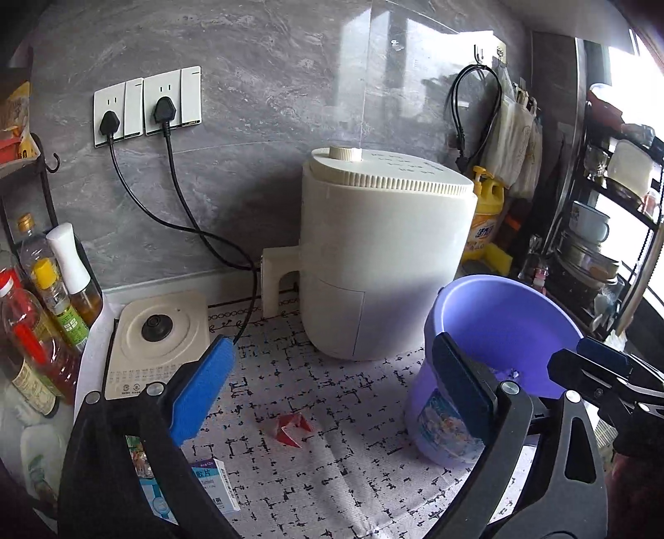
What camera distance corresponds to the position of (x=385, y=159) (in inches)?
11.94

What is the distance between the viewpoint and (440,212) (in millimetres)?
228

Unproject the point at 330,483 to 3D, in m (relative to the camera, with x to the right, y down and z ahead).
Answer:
(-0.002, 0.230, 0.198)

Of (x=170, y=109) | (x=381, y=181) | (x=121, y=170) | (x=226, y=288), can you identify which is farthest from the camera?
(x=226, y=288)

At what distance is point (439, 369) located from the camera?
0.329 ft

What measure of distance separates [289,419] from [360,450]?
8.9 cm

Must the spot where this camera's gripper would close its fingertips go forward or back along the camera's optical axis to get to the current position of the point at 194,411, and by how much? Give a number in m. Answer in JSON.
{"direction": "back", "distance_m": 0.060}

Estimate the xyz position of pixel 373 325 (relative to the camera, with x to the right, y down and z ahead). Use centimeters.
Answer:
(5.0, 7.1, 29.5)

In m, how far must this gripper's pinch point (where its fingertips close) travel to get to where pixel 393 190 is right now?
0.138

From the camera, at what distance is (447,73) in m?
0.374

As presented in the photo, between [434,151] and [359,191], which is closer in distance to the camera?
[359,191]

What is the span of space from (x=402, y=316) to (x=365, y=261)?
9.6 cm

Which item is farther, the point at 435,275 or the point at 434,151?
the point at 434,151

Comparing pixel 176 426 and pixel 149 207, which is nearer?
pixel 176 426

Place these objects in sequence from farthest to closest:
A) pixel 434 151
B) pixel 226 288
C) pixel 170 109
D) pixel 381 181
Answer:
pixel 434 151
pixel 226 288
pixel 170 109
pixel 381 181

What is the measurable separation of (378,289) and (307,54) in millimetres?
354

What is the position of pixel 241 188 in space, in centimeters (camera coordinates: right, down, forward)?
(-14.0, -12.0, 36.8)

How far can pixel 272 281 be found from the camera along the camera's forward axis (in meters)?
0.344

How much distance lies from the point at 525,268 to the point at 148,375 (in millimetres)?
826

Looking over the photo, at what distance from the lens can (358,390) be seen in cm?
30.7

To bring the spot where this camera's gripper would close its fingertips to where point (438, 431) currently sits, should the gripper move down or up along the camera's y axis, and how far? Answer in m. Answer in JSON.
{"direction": "down", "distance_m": 0.118}

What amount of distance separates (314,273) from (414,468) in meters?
0.261

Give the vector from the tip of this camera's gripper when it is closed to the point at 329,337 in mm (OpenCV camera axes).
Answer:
(-3, 57, 187)

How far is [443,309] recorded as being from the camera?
0.673ft

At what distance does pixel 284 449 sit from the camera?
0.756 feet

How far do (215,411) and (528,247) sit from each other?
0.767 metres

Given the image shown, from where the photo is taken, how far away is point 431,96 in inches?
15.60
